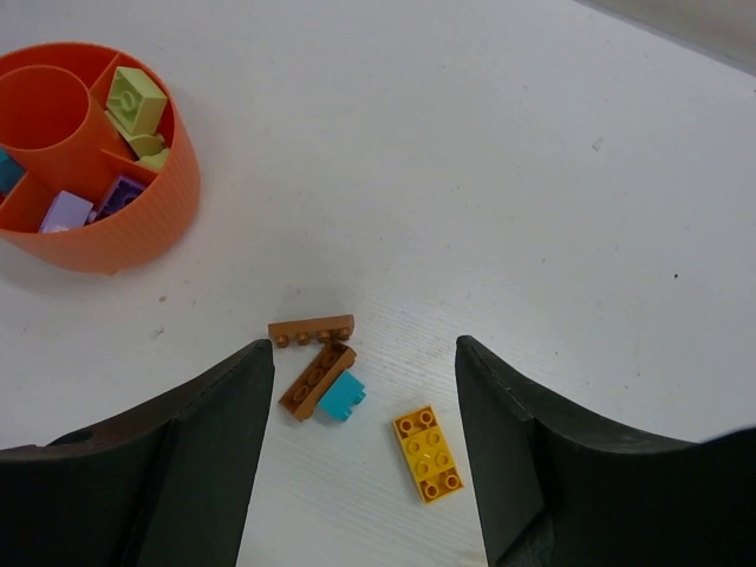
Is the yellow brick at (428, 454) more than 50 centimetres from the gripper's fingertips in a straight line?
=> no
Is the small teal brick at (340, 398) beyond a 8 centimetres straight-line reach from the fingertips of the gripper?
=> yes
